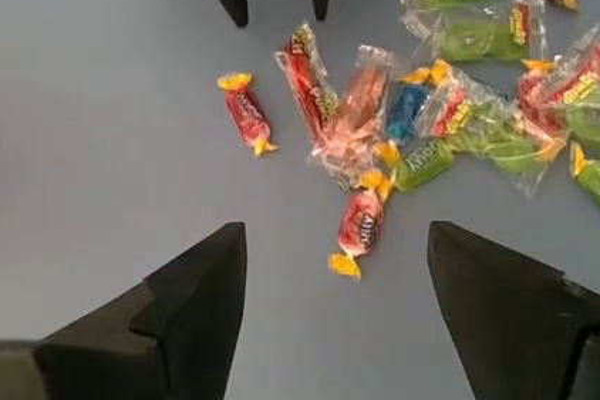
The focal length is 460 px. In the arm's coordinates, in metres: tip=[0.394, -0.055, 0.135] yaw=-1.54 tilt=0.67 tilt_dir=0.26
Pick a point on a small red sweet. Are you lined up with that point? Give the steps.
Small red sweet: at (248, 114)
Where the gripper would land, going straight down: (363, 283)
Error right in the image: about -0.060 m
Error up in the image: about 0.094 m
Image right, in the arm's axes = (cos(yaw), sin(yaw)) = (cos(-1.54), sin(-1.54)) = (0.031, -1.000)
Image up, in the arm's axes = (-sin(yaw), cos(yaw)) = (1.000, 0.031)
Move = error right * image right + error up * image up = -0.060 * (0.031, -1.000) + 0.094 * (1.000, 0.031) = (0.092, 0.063) m
Goal = tip + move = (0.394, -0.055) + (0.092, 0.063) = (0.486, 0.008) m
Length of the move = sqrt(0.092^2 + 0.063^2) = 0.112 m
Lined up (within 0.02 m)? 0.112 >= 0.02, so no
